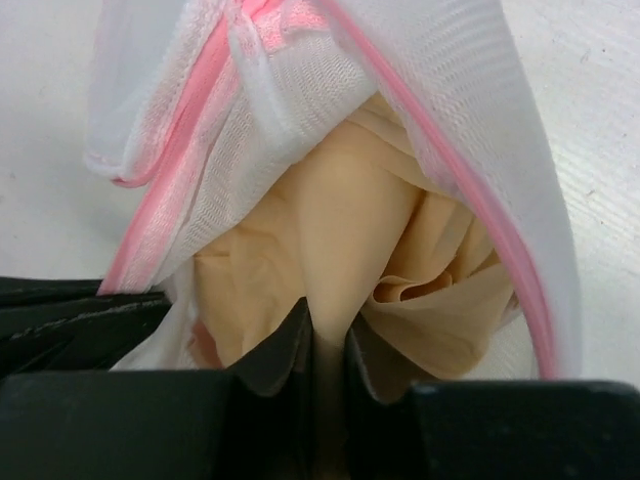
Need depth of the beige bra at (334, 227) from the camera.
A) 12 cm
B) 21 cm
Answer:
A) 12 cm
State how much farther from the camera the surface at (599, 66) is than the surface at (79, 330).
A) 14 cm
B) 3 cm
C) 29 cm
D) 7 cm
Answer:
B) 3 cm
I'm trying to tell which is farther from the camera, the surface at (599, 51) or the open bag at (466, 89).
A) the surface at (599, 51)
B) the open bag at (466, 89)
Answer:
A) the surface at (599, 51)
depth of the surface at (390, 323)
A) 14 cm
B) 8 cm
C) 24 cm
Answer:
A) 14 cm
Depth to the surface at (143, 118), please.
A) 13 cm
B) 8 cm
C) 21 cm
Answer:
A) 13 cm
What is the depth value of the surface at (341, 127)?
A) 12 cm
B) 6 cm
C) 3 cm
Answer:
A) 12 cm
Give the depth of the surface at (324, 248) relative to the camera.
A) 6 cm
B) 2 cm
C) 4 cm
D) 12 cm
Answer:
D) 12 cm
